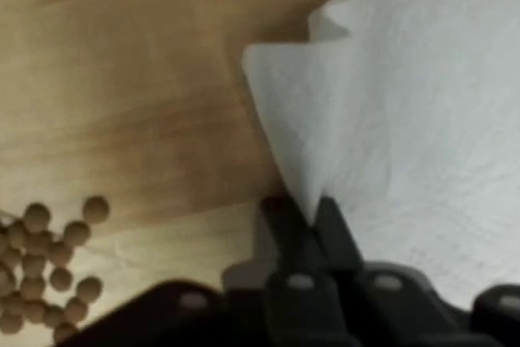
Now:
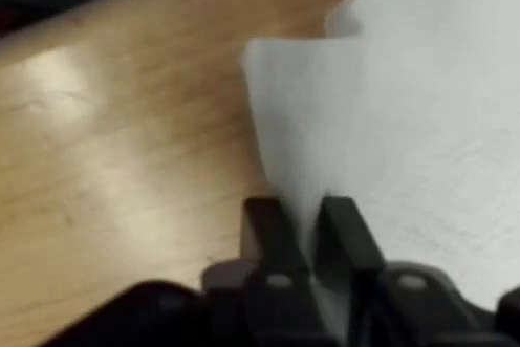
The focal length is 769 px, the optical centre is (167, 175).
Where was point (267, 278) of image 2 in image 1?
on the gripper
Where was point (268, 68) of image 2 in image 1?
moved
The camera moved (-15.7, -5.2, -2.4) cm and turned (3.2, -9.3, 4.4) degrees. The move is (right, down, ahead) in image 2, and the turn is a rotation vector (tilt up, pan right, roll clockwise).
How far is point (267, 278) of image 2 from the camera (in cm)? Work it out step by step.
Same point in image 1: it moves with the camera, so can't triangulate
Depth by eye ≈ 12.9 cm
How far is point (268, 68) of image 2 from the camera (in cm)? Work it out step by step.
Same point in image 1: it moved, so can't triangulate
Depth by eye ≈ 18.0 cm
